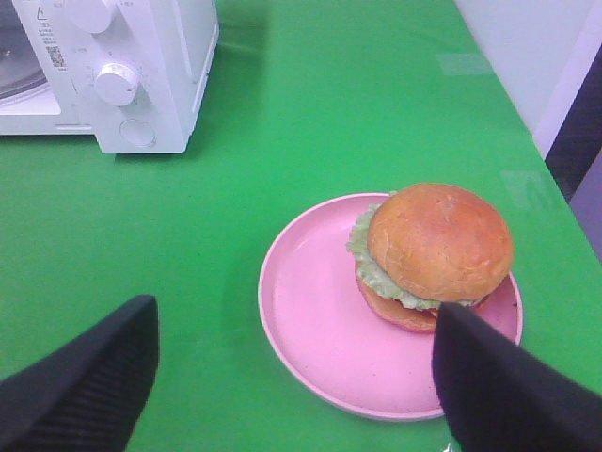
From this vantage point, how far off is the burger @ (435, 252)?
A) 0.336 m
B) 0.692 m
A
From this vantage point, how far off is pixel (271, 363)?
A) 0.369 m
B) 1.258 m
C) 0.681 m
A
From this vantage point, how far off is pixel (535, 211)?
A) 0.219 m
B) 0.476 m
B
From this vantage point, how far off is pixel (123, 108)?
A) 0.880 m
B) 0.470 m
B
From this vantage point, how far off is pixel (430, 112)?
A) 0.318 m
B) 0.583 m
B
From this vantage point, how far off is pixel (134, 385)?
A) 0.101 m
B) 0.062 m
A
